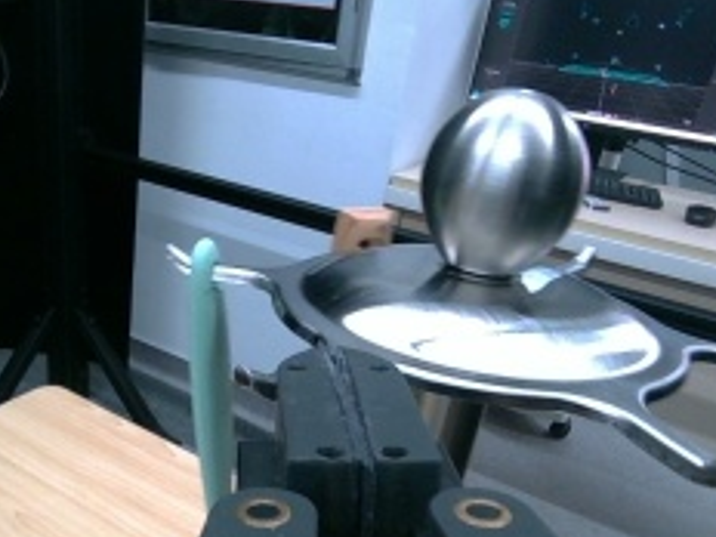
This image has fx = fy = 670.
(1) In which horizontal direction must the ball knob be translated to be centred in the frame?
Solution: left
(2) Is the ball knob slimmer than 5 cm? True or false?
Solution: true
